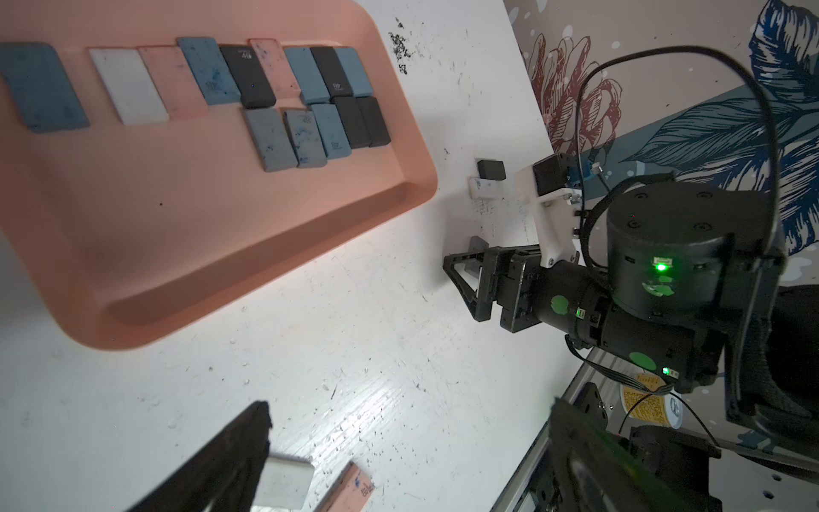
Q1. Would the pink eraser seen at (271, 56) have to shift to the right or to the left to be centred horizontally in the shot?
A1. right

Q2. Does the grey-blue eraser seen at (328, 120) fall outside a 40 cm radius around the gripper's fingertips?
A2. nope

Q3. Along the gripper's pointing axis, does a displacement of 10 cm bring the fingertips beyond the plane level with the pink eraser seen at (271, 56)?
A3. nope

